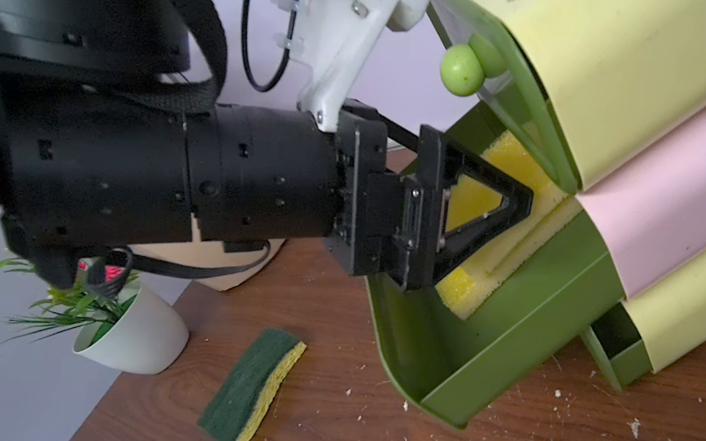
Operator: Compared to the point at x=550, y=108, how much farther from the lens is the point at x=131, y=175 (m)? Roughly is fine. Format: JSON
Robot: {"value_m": 0.05}
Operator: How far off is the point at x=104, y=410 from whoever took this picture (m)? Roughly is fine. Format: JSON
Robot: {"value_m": 0.69}
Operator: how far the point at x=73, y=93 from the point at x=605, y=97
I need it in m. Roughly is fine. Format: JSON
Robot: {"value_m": 0.19}
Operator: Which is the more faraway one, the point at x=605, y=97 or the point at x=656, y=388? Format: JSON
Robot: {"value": "point at x=656, y=388"}
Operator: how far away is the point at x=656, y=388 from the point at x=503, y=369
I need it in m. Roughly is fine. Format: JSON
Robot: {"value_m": 0.13}
